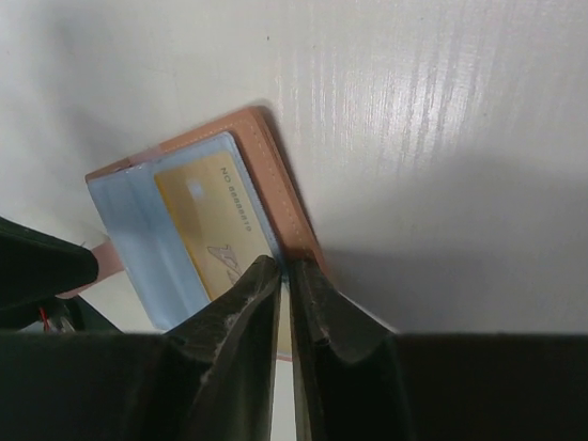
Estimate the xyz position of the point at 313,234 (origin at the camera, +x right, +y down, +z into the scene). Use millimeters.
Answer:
(7, 5, 143)

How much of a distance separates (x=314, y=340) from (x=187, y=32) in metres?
0.115

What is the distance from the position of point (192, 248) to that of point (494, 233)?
124 mm

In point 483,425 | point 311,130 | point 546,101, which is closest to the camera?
point 483,425

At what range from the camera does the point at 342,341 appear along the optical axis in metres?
0.075

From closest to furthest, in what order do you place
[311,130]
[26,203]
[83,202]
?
[311,130] < [83,202] < [26,203]

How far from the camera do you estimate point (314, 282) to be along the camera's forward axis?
11.2 centimetres

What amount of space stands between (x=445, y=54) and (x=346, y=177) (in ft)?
0.145

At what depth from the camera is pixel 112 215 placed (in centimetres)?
22.4

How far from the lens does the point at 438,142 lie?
102mm

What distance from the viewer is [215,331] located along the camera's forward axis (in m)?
0.079

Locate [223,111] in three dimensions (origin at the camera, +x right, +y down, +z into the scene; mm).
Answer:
(-25, -38, 147)

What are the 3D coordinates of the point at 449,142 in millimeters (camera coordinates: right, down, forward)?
(37, -19, 100)

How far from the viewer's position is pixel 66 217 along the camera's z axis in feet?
0.982

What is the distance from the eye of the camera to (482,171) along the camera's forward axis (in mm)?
98

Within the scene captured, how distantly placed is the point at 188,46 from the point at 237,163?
0.045 m

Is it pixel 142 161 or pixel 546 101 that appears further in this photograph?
pixel 142 161

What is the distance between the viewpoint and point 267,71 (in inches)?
4.98

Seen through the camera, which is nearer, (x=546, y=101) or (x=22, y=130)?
(x=546, y=101)

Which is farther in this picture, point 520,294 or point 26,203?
point 26,203

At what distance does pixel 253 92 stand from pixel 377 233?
0.194ft

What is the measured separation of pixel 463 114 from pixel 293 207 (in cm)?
6.1

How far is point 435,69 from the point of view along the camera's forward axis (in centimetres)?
9.5
